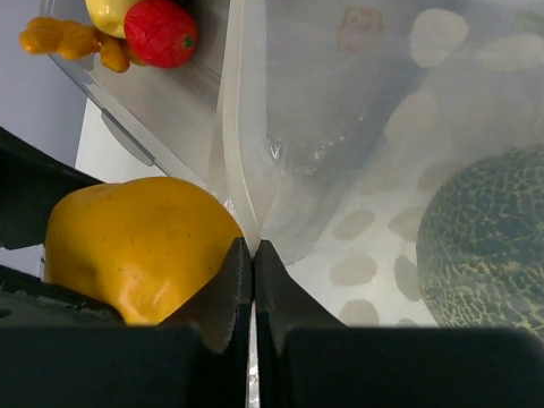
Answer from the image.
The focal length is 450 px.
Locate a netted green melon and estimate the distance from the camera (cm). <526, 255>, 25.5 cm
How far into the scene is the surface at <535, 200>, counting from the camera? approximately 26.3 cm
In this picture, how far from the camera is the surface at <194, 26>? approximately 41.9 cm
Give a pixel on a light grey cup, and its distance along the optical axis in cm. can't see any light grey cup
